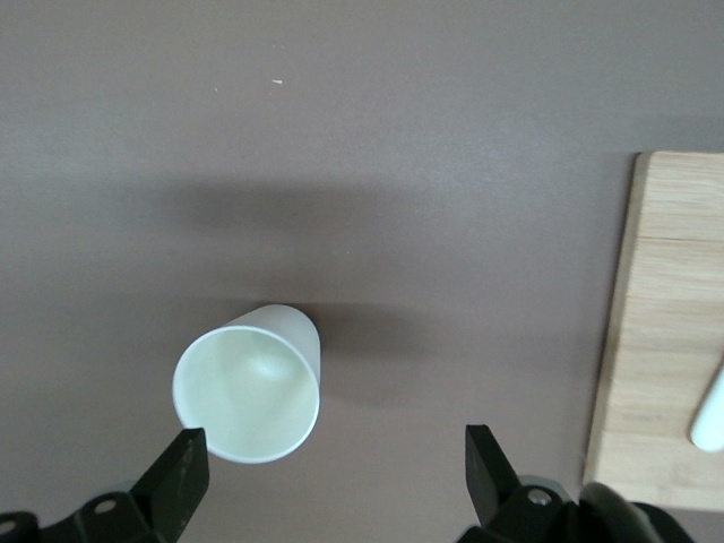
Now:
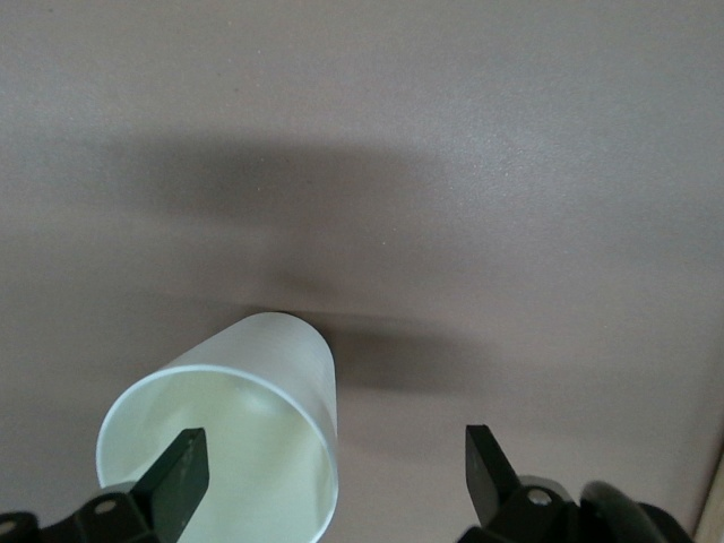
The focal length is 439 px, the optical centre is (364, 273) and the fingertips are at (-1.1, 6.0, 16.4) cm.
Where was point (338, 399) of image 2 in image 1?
[325, 364]
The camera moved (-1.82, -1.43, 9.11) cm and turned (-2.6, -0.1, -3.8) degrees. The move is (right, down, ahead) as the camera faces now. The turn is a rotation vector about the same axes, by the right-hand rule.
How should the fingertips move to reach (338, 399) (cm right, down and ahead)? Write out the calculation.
Same point in image 1: (325, 364)
Lens distortion: small
Corrected for the turn = (325, 364) rotated by (2.6, 0.1, 3.8) degrees = (321, 341)
Disparity in y = 341 − 399 = -58 px
Pixels from centre = 341 − 273 = 68 px
Depth = (focal length × move down − pixels from centre × move ahead) ÷ disparity = (439 × (-1.43) − 68 × 9.11) ÷ (-58) = (-627.77 − 619.48) ÷ (-58) = -1247.25 ÷ (-58) = 21.5 cm
Right of the camera = (x − centre x) × depth ÷ focal length = (338 − 364) × 21.5 ÷ 439 = -1.3 cm
Down from the camera = (y − centre y) × depth ÷ focal length = (399 − 273) × 21.5 ÷ 439 = 6.2 cm
Offset = (right, down, depth) − fingertips = (-1.3, 6.2, 21.5) − (-1.1, 6.0, 16.4) = (-0.2, 0.2, 5.1) cm
Between the fingers? no
